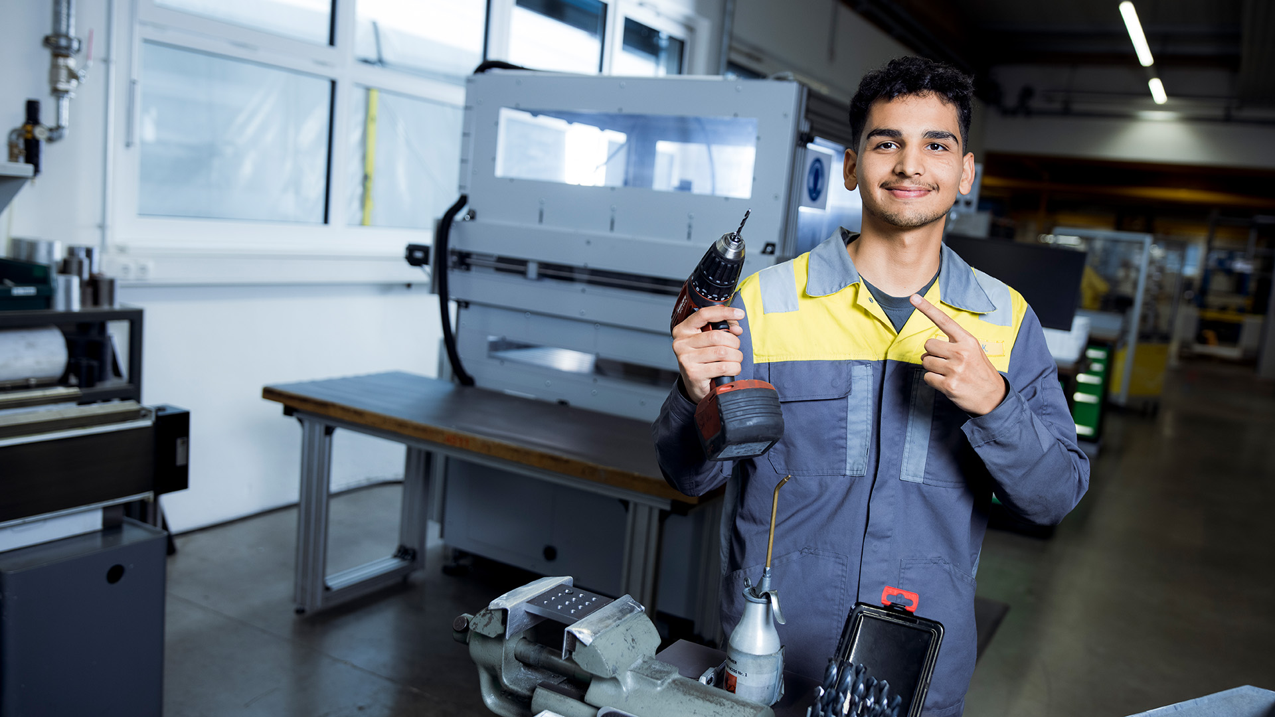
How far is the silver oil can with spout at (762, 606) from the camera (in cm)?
90.4
